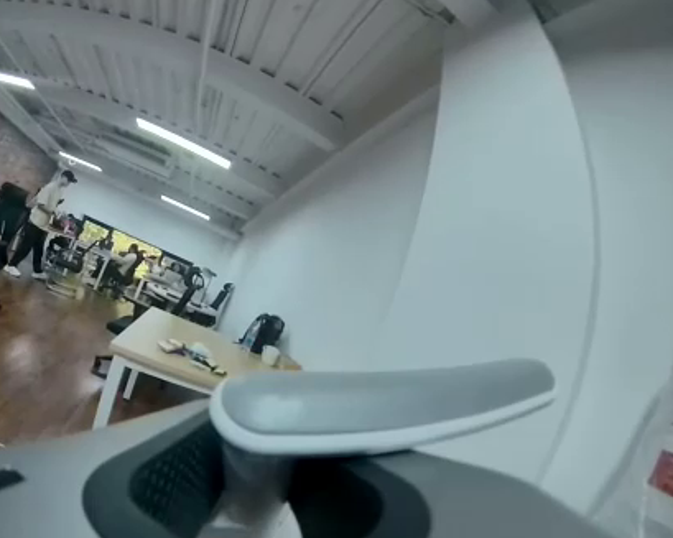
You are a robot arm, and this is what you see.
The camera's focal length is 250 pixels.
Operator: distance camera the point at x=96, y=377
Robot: 123 cm
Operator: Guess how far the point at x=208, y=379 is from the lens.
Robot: 81 cm
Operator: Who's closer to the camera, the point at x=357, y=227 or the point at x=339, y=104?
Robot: The point at x=357, y=227
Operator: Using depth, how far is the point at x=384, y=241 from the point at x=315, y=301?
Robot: 63 cm
